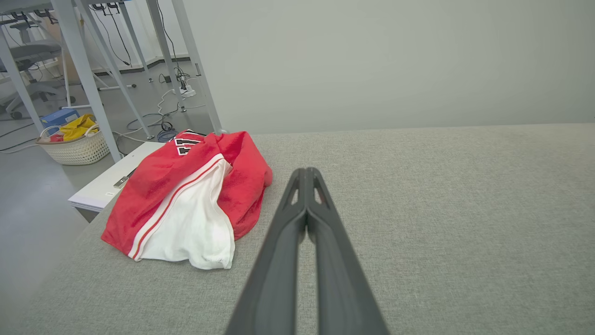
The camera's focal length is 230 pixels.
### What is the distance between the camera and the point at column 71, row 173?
1106 millimetres.

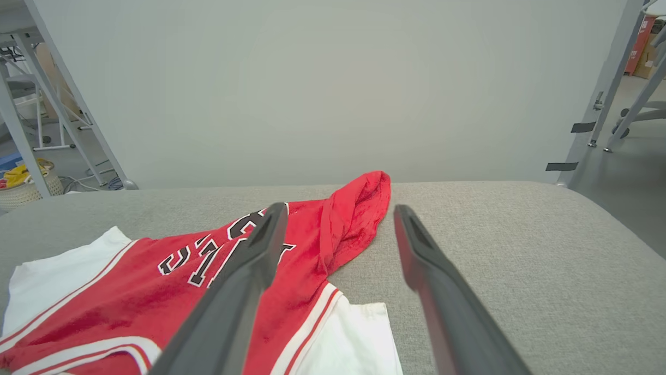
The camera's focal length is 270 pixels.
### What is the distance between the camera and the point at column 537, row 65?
503 millimetres.

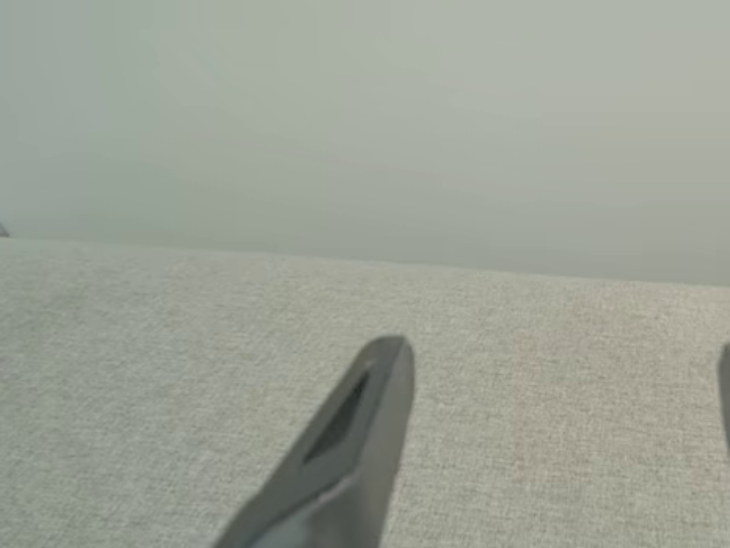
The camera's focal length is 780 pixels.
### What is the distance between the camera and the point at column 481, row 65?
629 millimetres.

